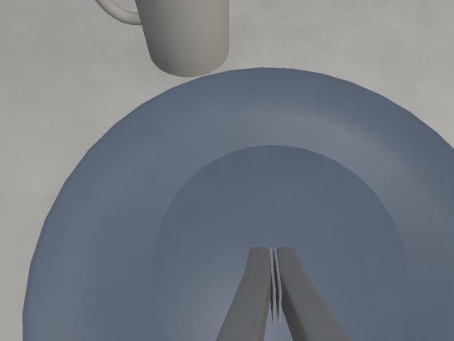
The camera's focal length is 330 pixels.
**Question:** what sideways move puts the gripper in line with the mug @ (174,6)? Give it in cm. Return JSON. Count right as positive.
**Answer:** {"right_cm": -5.9}

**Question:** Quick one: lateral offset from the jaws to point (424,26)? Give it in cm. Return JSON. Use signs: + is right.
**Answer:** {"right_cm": 16.1}

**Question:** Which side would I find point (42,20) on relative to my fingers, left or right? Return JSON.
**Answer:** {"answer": "left"}

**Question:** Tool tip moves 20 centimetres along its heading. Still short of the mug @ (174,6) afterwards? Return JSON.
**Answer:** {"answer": false}

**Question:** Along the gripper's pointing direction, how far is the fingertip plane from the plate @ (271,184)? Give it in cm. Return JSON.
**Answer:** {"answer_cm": 8.8}

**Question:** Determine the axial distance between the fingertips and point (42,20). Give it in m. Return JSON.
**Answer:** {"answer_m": 0.196}

